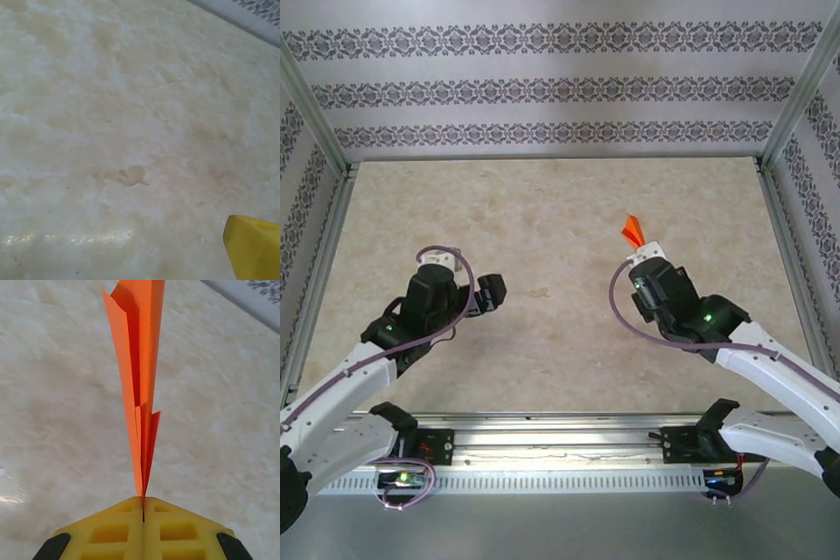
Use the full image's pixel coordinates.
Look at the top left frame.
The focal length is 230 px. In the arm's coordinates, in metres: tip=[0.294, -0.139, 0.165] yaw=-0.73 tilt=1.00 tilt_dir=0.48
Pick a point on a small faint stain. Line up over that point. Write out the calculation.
Small faint stain: at (133, 173)
Going straight down, the gripper lands at: (31, 240)
Error right in the image: about 0.112 m
Error up in the image: about 0.082 m
Image right, in the arm's axes = (cos(yaw), sin(yaw)) = (cos(-0.73), sin(-0.73)) = (0.745, -0.667)
Image up, in the arm's axes = (-sin(yaw), cos(yaw)) = (0.667, 0.745)
Move = error right * image right + error up * image up = 0.112 * (0.745, -0.667) + 0.082 * (0.667, 0.745) = (0.138, -0.014) m
Goal = tip + move = (0.294, -0.139) + (0.138, -0.014) = (0.432, -0.153) m
Length of the move = sqrt(0.138^2 + (-0.014)^2) = 0.139 m
Already lined up (within 0.02 m)? 0.139 >= 0.02, so no
